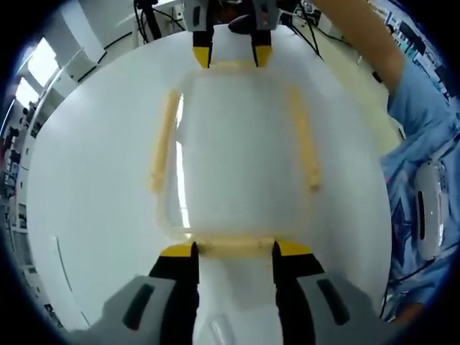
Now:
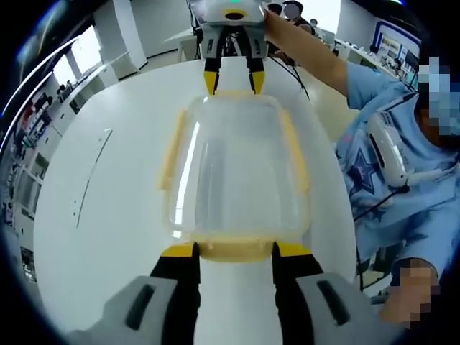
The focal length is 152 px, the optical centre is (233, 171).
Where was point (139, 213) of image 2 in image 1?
out of view
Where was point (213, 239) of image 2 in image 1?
moved
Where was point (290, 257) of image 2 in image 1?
on the gripper
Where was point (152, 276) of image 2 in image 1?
on the gripper
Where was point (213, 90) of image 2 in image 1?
moved
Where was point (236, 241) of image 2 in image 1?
moved
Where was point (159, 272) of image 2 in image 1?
on the gripper
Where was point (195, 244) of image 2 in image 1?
on the gripper
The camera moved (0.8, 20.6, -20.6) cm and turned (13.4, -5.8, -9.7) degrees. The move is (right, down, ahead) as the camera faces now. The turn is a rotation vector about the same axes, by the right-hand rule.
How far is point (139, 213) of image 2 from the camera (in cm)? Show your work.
Match in image 1: out of view, so can't triangulate
Depth ≈ 20.6 cm
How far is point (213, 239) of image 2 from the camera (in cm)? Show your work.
Match in image 1: it moved, so can't triangulate
Depth ≈ 10.2 cm
